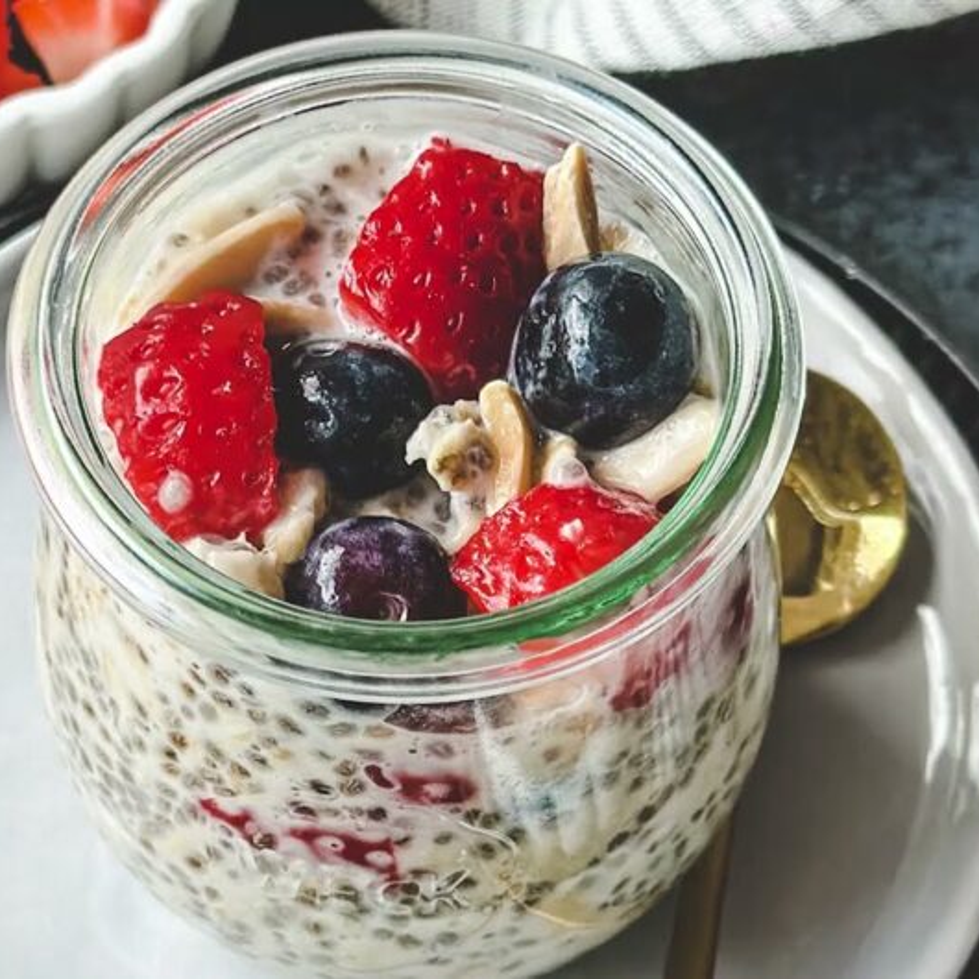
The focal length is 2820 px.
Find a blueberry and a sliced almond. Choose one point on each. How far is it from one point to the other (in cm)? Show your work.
Blueberry: pixel (604, 350), depth ≈ 27.4 cm
Sliced almond: pixel (222, 259), depth ≈ 29.5 cm
Difference across the image ≈ 4.0 cm
Depth difference = 29.5 - 27.4 = 2.1 cm
Straight-line distance = sqrt(difference across the image^2 + depth difference^2) = sqrt(4.0^2 + 2.1^2) = 4.5 cm
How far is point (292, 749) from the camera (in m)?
0.268
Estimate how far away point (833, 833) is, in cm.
32.2
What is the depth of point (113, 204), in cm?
29.0
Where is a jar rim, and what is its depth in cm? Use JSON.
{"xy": [370, 641], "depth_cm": 25.3}
